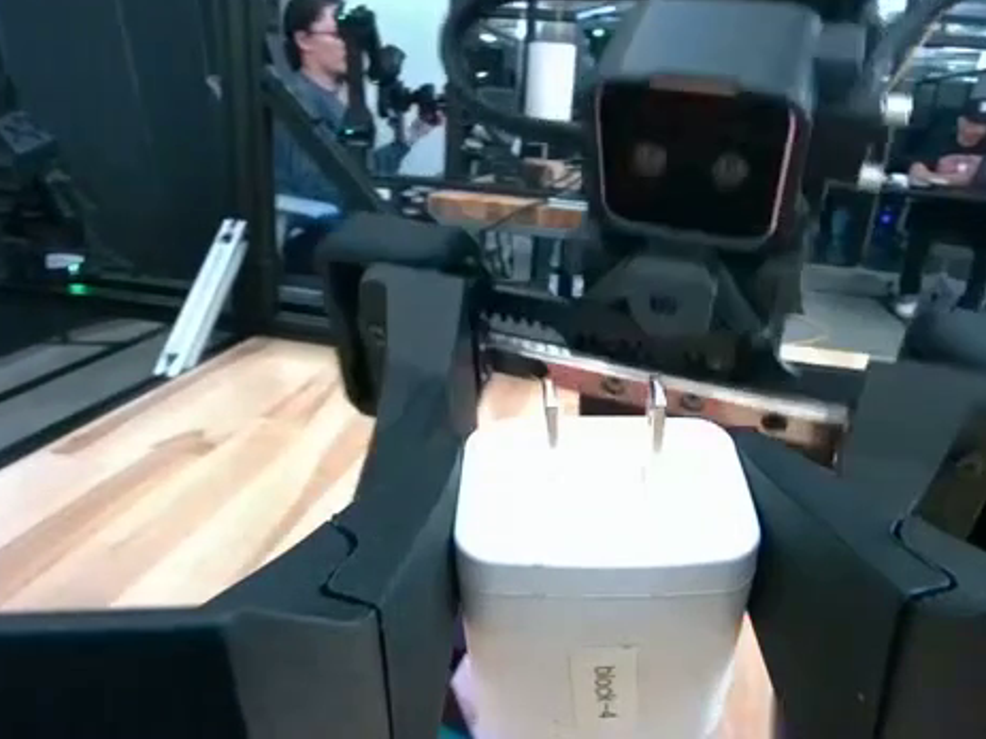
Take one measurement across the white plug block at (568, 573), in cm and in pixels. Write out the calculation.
Physical span ≈ 3.5 cm
Edges: (461, 573), (752, 573)
Apparent span = 752 - 461 = 291 px
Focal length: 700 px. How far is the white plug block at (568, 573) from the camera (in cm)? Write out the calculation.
Distance = focal length · physical span / apparent span = 700 · 3.5 / 291 = 8.4 cm
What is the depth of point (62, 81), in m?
2.433
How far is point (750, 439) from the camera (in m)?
0.100
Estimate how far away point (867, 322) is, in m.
3.339
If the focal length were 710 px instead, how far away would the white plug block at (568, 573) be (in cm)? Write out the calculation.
Distance = focal length · physical span / apparent span = 710 · 3.5 / 291 = 8.5 cm
